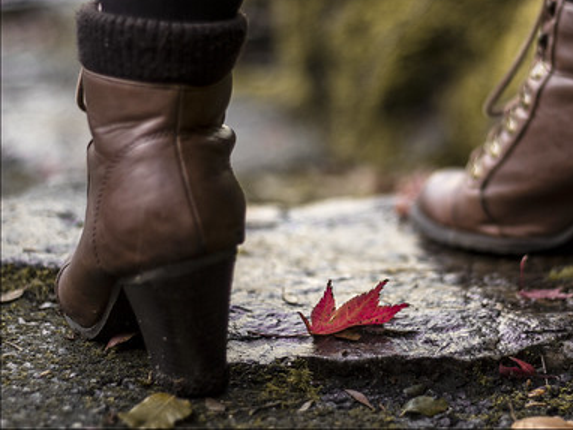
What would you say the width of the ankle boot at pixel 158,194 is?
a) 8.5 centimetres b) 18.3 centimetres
a
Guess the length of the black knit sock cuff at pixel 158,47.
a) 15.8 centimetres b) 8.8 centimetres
b
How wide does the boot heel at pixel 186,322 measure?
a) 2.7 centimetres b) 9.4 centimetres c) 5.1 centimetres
c
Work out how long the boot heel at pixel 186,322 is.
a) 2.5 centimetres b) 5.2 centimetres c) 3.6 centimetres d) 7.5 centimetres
d
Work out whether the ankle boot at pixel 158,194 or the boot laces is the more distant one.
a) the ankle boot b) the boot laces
b
